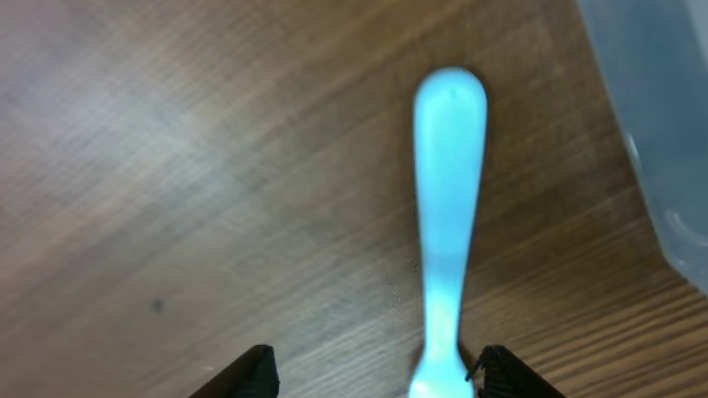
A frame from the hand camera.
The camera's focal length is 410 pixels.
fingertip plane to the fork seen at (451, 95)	5.5 centimeters
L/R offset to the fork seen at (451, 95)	right by 2.1 centimeters
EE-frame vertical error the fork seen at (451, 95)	up by 5.1 centimeters
